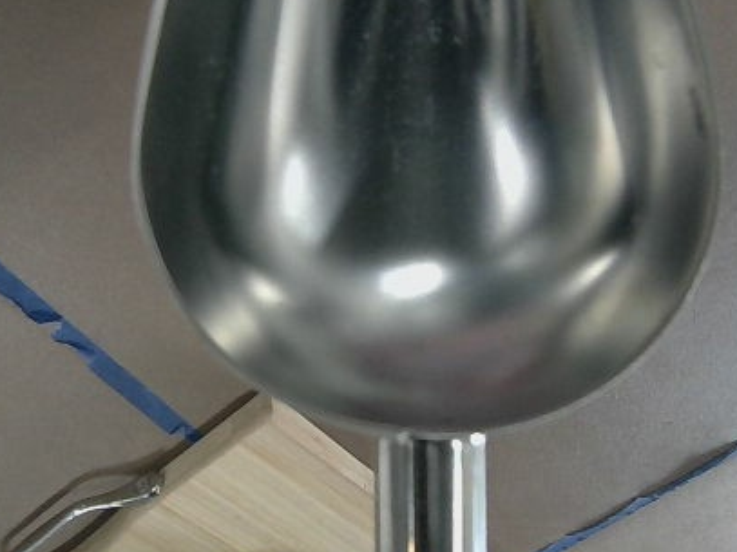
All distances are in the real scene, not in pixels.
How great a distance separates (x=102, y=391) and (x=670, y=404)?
10.23 inches

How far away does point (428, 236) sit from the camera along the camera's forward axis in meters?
0.11

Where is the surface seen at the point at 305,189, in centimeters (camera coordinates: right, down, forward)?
(-0.9, -1.2, 11.4)

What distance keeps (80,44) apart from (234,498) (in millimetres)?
195

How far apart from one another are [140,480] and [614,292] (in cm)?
28.2

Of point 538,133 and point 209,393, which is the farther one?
point 209,393

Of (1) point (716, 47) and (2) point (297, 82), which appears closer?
(2) point (297, 82)

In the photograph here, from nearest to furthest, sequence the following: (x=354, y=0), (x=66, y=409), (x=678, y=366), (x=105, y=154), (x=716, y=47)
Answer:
(x=354, y=0), (x=105, y=154), (x=716, y=47), (x=66, y=409), (x=678, y=366)

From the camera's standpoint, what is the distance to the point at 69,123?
0.28 meters

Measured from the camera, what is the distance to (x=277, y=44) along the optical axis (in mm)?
116

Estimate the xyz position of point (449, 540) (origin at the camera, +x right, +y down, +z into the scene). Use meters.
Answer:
(0.011, 0.036, 0.112)

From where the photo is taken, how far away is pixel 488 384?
117mm

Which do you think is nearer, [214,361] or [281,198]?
[281,198]

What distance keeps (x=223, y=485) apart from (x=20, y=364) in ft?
0.32

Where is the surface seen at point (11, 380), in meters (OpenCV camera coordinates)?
(-0.139, 0.041, 0.324)

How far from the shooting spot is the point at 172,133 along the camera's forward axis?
12.7cm

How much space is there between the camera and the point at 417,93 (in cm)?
11.2

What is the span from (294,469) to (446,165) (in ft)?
0.86

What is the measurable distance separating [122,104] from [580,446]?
0.861 ft

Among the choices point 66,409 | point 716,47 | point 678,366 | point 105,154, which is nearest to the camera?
point 105,154

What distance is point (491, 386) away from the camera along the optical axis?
11.7cm

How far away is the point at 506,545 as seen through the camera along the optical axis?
43.2cm

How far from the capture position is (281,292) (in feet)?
0.39
